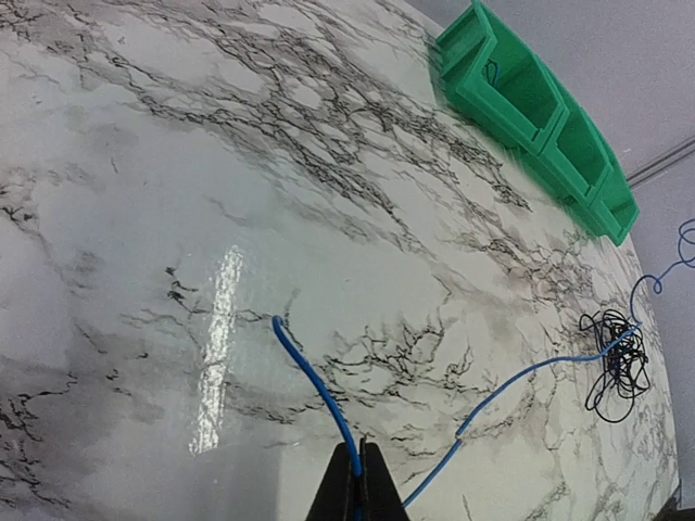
**Question:** How far does the camera sit from the marble table at (163, 163)?
**Answer:** 14.6 cm

**Question:** Give the depth of the spot at (316, 291) relative to the camera.
**Answer:** 16.7 cm

**Question:** Please determine how far apart the spot at (171, 267) and the marble table at (163, 163) are.
**Answer:** 5.1 cm

**Question:** How far away from the viewer does the spot at (304, 154) sit?
**Answer:** 19.6 cm

**Question:** Work out how far the spot at (255, 167) is from the camera's viewpoint.
**Answer:** 17.5 cm

**Question:** how far apart the spot at (255, 167) and the spot at (304, 154)
**Answer:** 3.3 cm

**Question:** Which is farther away in this picture, the spot at (148, 320) or the spot at (503, 101)?
**Answer:** The spot at (503, 101)

